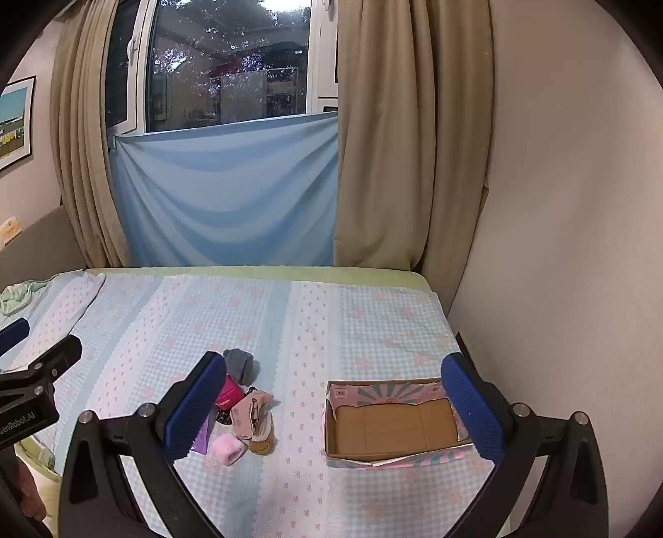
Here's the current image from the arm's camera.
Between the surface at (245, 479) and the surface at (199, 105), the one more in the foreground is the surface at (245, 479).
The distance from the camera to the surface at (255, 132) comes out to 92.1 centimetres.
Given the surface at (293, 186) and the surface at (304, 431), the farther one from the lens is the surface at (293, 186).
In this image, the depth of the surface at (235, 236) is roughly 118.0 centimetres.
The estimated depth of the surface at (457, 320) from the camera is 102.2 centimetres.
The real-world distance between the surface at (199, 105) and the surface at (245, 479) is approximately 137.6 centimetres.
The distance of the surface at (255, 132) from the surface at (235, 236) is about 51.1 centimetres.
The surface at (457, 320) and the surface at (293, 186) sit about 93.7 centimetres from each other.
